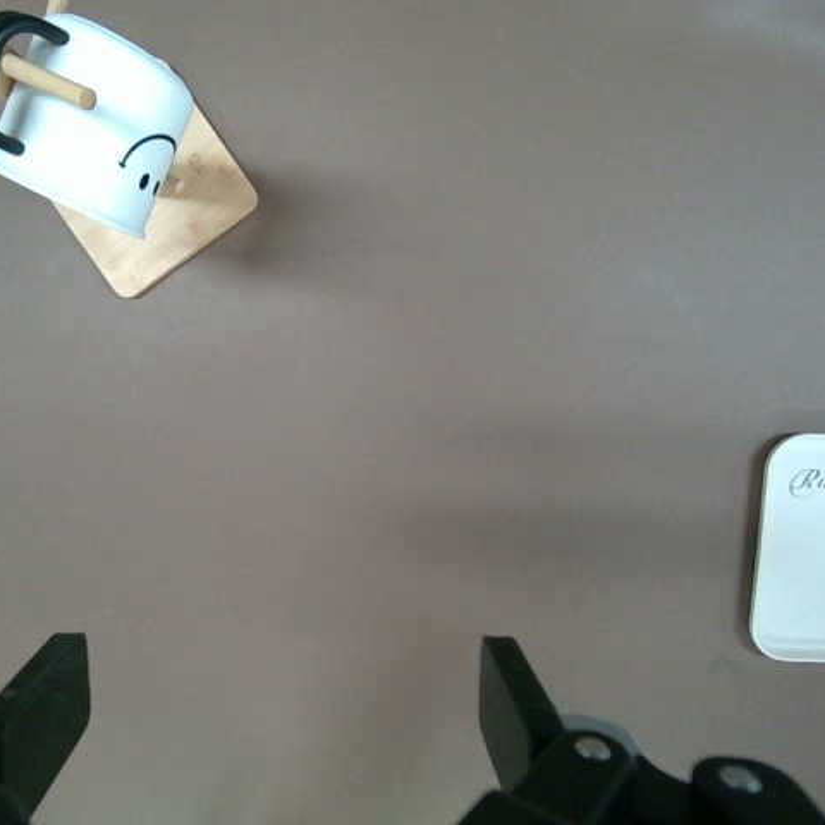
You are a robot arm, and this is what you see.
Does pointing the jaws straight at the cup require an upward or a downward shift in the gripper camera image?
up

Quick one: is the cup leftward of the tool tip? Return a boolean.
true

Would moving the gripper 80 millimetres in its pointing direction leave it still before the cup? Return a boolean.
true

